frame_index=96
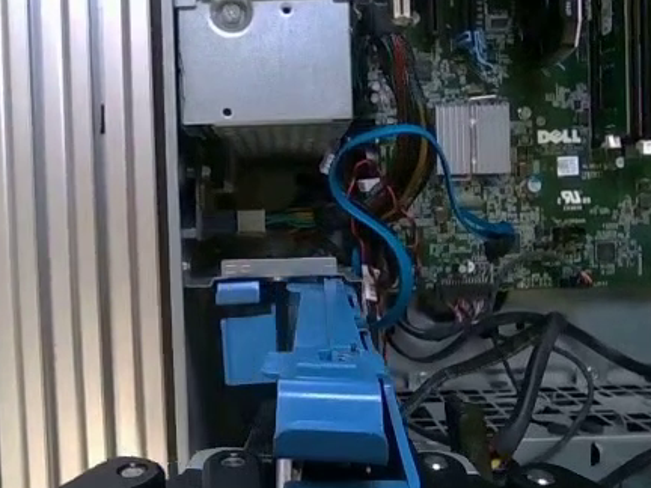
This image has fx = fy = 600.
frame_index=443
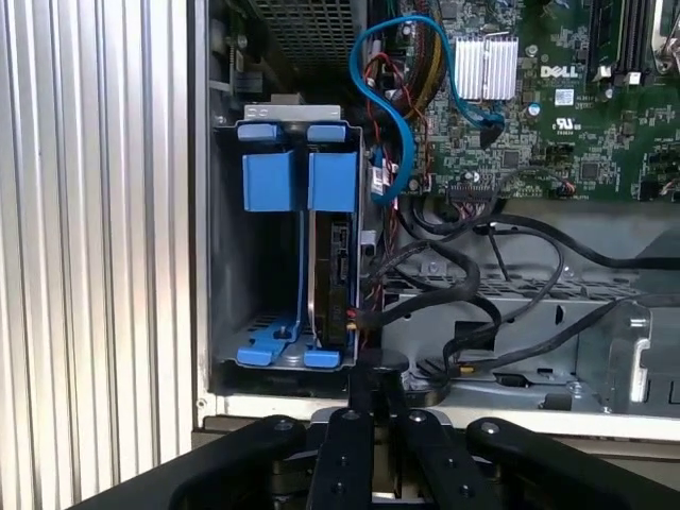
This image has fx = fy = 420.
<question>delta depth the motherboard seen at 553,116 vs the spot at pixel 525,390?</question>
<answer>approx. 92 millimeters</answer>
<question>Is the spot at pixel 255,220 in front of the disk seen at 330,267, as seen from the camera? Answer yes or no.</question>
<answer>no</answer>
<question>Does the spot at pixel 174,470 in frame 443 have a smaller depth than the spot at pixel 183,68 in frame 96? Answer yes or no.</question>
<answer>yes</answer>
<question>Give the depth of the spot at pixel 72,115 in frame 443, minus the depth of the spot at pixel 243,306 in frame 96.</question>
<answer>125 millimeters</answer>
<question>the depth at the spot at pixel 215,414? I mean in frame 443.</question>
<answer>approx. 192 millimeters</answer>
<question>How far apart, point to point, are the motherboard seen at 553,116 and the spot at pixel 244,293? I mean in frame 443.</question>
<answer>approx. 255 millimeters</answer>
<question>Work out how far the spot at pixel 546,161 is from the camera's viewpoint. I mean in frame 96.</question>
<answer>approx. 372 millimeters</answer>
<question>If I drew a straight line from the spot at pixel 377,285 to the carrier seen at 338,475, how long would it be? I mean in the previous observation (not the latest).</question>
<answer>approx. 209 millimeters</answer>
